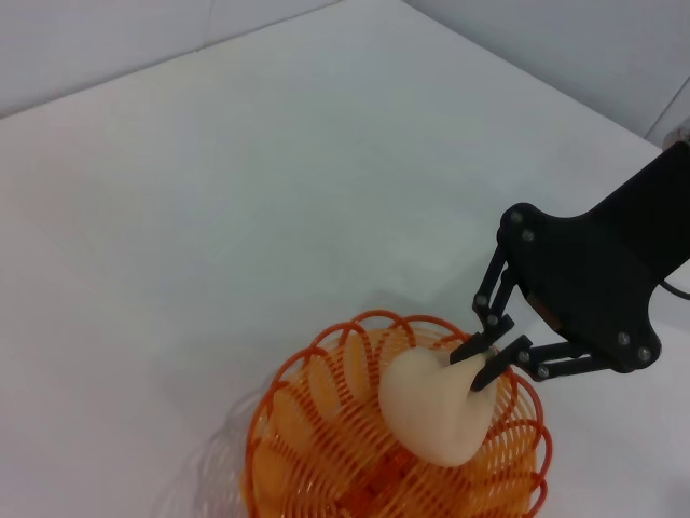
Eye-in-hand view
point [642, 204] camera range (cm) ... 27
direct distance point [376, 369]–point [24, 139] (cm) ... 31
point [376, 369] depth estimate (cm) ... 42
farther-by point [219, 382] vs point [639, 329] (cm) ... 13
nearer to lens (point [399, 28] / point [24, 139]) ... point [24, 139]
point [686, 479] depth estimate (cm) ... 43
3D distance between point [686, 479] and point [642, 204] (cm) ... 25
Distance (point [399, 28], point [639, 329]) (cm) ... 62
